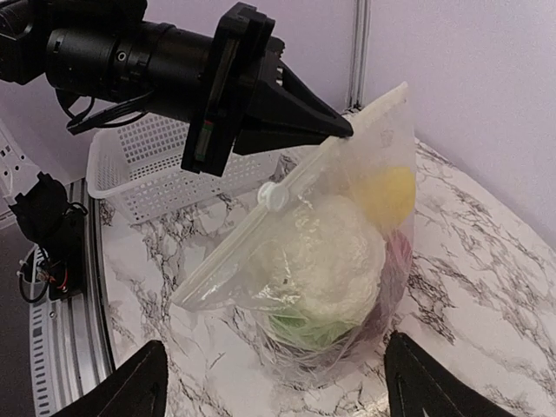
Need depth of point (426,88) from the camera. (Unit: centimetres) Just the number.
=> 58.2
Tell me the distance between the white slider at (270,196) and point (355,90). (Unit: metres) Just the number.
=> 0.748
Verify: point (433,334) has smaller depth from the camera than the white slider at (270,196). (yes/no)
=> no
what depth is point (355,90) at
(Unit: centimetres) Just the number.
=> 78.4
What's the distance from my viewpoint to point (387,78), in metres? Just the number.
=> 0.679
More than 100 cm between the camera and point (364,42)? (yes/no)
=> no
